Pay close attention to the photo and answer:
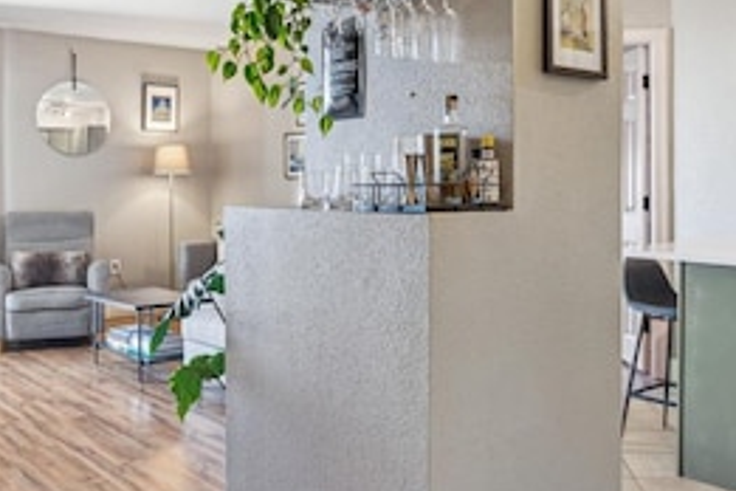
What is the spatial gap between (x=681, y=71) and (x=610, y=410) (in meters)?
2.88

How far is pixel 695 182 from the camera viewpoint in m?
4.59

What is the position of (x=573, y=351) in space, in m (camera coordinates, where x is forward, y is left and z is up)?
(2.21, -0.55, -0.28)

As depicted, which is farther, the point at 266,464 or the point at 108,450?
the point at 108,450

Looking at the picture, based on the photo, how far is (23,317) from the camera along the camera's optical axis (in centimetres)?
585

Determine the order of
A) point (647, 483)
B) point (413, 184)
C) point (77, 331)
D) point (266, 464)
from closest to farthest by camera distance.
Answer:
point (413, 184) < point (266, 464) < point (647, 483) < point (77, 331)

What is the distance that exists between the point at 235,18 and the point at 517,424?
1445mm

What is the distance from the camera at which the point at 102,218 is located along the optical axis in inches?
283

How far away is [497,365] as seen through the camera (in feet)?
6.62

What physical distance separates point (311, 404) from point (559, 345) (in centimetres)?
67

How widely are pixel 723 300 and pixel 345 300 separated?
5.69 ft

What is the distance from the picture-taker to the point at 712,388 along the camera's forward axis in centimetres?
320

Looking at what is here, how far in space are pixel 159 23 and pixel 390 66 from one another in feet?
15.3

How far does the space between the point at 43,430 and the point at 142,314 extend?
156cm

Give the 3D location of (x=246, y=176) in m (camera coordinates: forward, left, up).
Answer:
(7.88, 1.16, 0.68)

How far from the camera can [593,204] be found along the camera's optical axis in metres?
2.24

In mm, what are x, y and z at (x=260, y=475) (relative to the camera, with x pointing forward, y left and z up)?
(2429, 307, -653)

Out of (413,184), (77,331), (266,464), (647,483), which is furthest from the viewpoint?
(77,331)

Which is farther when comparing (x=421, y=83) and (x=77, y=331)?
(x=77, y=331)

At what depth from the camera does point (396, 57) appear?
2299 mm

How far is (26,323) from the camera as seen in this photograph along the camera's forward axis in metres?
5.86

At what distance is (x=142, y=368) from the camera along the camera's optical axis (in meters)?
5.07
